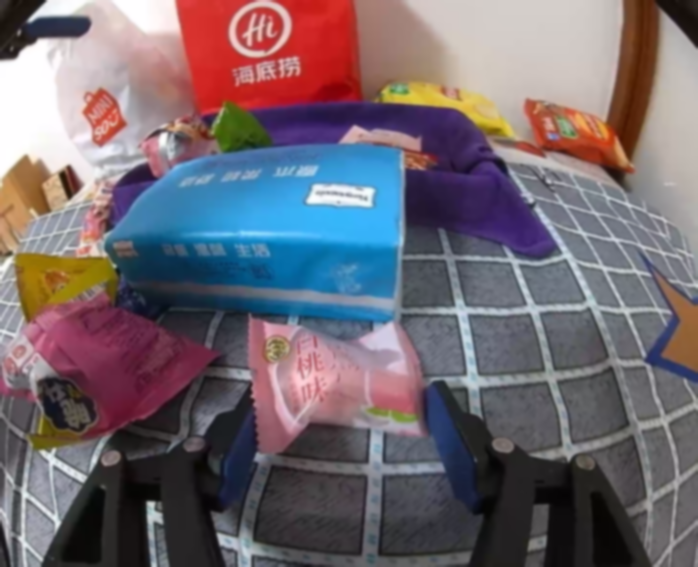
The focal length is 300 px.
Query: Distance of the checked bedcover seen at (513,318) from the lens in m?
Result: 0.139 metres.
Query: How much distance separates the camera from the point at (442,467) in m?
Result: 0.094 metres.
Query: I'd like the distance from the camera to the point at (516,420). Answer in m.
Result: 0.103 metres.
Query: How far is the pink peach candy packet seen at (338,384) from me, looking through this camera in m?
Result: 0.099 metres.
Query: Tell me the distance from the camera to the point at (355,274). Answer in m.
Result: 0.114 metres.
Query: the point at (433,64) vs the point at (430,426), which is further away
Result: The point at (433,64).
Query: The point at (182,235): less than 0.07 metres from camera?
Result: Nope.
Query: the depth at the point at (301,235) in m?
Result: 0.106 metres.
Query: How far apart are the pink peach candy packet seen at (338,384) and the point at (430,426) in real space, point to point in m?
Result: 0.037 metres.
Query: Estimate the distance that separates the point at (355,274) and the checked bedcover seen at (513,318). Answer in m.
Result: 0.089 metres.
